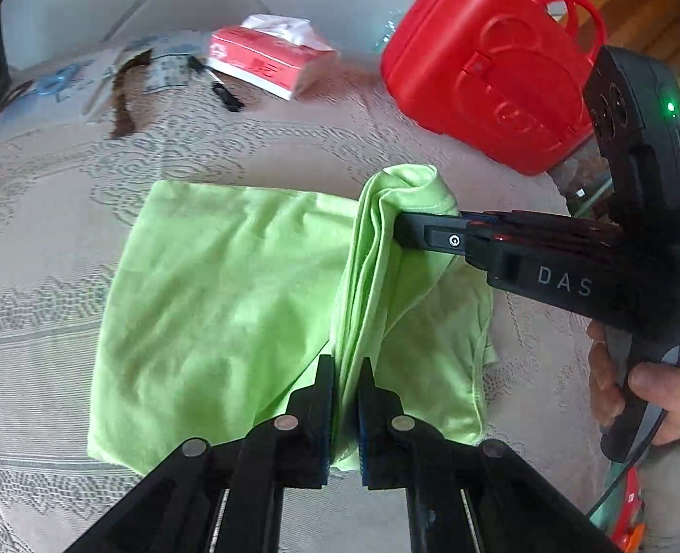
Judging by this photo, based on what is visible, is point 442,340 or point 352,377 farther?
point 442,340

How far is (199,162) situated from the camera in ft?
0.736

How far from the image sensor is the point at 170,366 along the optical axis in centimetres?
15.0

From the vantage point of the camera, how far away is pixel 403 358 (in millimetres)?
198

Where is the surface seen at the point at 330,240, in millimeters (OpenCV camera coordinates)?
(-6, -25, 204)

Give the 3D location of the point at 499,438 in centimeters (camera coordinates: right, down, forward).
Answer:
(16.3, 16.2, 23.7)

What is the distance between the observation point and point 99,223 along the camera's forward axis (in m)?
0.173

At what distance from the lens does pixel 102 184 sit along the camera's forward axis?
183mm

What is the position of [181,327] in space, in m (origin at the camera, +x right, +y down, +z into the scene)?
(-0.097, 0.030, 0.162)

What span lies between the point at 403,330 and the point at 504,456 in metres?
0.149

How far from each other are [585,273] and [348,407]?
0.304 feet

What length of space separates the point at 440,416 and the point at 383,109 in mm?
363

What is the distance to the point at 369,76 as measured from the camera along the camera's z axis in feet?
1.232

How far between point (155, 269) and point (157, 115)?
0.176m

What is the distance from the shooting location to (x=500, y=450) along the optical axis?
61 mm

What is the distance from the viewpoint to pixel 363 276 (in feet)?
0.392

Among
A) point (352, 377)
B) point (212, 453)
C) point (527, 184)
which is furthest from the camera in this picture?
point (527, 184)

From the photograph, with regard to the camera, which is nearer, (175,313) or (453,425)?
(175,313)

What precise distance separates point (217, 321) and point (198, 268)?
0.037 m

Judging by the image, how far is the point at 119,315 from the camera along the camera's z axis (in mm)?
152

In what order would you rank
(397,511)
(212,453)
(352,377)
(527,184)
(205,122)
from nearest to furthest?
(212,453) → (352,377) → (397,511) → (205,122) → (527,184)

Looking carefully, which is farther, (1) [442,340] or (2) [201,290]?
(1) [442,340]

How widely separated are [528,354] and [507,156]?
296 millimetres
